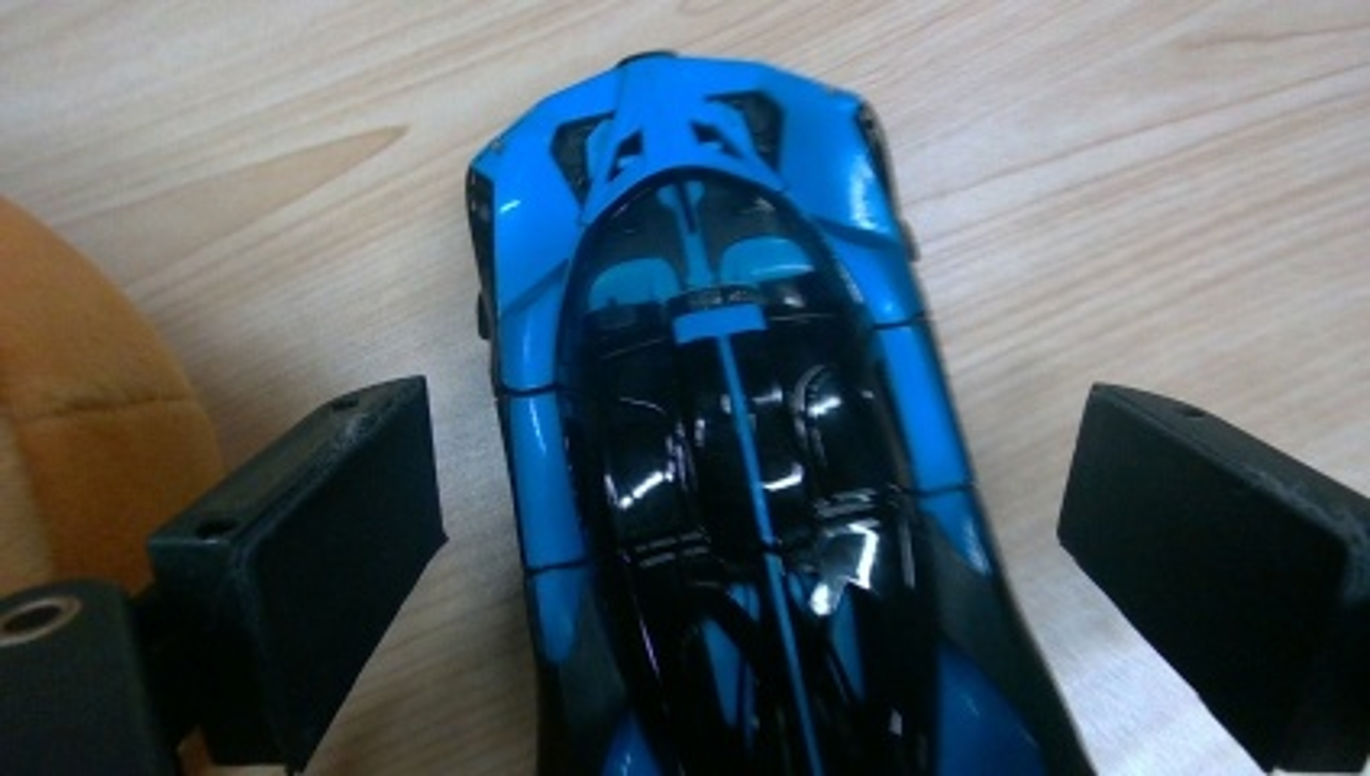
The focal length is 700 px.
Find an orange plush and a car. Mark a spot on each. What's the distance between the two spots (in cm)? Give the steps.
Orange plush: pixel (108, 431), depth ≈ 7.9 cm
Car: pixel (777, 622), depth ≈ 7.6 cm
Gap across the image ≈ 7.8 cm
Depth gap = 7.9 - 7.6 = 0.3 cm
Distance = √(gap across the image² + depth gap²) = √(7.8² + 0.3²) = 7.8 cm
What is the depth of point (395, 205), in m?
0.138
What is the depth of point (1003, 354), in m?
0.126
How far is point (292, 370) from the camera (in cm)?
12.9
